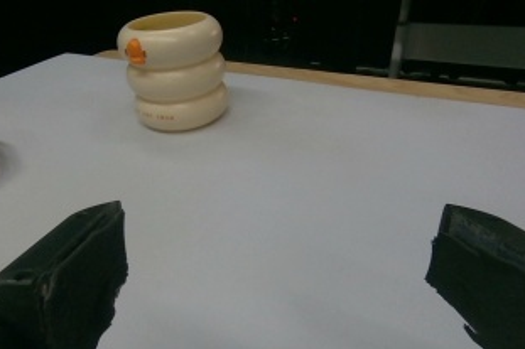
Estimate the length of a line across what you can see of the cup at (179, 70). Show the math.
Physical span ≈ 9.6 cm
Edge pixels: (127, 76), (224, 66)
Span in pixels = √((224 - 127)² + (76 - 66)²) = 98 px
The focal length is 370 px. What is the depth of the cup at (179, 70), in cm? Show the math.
Depth = focal length × physical span / span in pixels = 370 × 9.6 / 98 = 36.2 cm
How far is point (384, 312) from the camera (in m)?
0.196
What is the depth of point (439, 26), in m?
1.466
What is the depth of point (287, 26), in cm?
185.7
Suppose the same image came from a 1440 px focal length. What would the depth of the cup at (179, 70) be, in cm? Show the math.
Depth = focal length × physical span / span in pixels = 1440 × 9.6 / 98 = 141.1 cm
